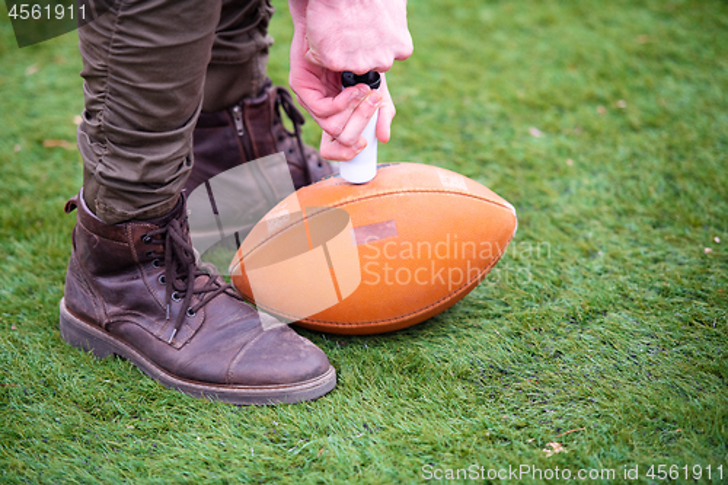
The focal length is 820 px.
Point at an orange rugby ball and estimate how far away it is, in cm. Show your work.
Pixel: (373, 251)
Edge pixels: (233, 280), (516, 219)
Span in pixels = sqrt((516 - 233)**2 + (280 - 219)**2) = 289 px
Physical span ~ 28.3 cm
Depth = focal length * physical span / span in pixels = 820 * 28.3 / 289 = 80.3 cm
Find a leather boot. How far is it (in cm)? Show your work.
Pixel: (179, 315)
Edge pixels: (72, 251), (316, 396)
Span in pixels = sqrt((316 - 72)**2 + (396 - 251)**2) = 284 px
Physical span ~ 27.4 cm
Depth = focal length * physical span / span in pixels = 820 * 27.4 / 284 = 79.1 cm
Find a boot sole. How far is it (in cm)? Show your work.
Pixel: (194, 389)
Edge pixels: (63, 337), (322, 395)
Span in pixels = sqrt((322 - 63)**2 + (395 - 337)**2) = 265 px
Physical span ~ 25.5 cm
Depth = focal length * physical span / span in pixels = 820 * 25.5 / 265 = 78.9 cm
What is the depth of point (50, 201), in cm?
105.9
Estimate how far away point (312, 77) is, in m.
0.786
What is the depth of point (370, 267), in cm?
79.2
